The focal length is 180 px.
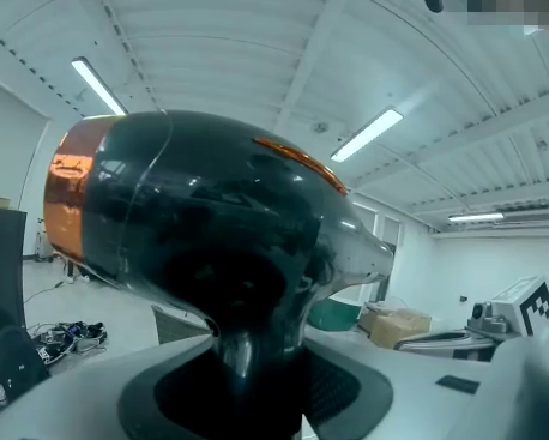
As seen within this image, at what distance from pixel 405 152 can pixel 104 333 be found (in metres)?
4.192

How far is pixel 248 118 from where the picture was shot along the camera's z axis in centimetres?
244.9

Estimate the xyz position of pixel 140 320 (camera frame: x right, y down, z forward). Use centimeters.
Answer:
(-150.1, 111.6, 151.2)

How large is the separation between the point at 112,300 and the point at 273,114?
3270mm

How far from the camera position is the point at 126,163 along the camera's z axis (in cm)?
6.3

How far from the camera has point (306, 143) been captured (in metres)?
2.836

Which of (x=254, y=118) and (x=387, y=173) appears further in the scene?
(x=387, y=173)

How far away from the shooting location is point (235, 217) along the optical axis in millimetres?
69

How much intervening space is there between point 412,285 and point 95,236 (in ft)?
18.440

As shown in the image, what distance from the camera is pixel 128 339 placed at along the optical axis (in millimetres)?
1127

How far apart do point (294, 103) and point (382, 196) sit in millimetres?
2973

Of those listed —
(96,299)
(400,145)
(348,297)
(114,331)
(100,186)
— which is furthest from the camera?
(348,297)

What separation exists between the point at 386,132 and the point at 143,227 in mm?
2801

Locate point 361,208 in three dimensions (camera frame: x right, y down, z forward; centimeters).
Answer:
(196.4, -30.0, 401.5)

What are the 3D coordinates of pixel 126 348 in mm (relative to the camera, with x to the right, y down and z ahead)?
(-1270, 1092, 1013)

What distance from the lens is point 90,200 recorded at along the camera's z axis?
2.27 inches

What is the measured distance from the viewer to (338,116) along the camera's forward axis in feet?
6.962

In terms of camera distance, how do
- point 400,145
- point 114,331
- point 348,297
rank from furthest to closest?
point 348,297 > point 400,145 > point 114,331

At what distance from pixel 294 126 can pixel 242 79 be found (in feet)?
3.149

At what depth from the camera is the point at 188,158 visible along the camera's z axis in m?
0.069

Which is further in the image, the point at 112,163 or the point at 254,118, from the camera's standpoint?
the point at 254,118

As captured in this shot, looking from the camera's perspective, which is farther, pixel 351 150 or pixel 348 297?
pixel 348 297

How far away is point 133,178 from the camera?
0.063 metres
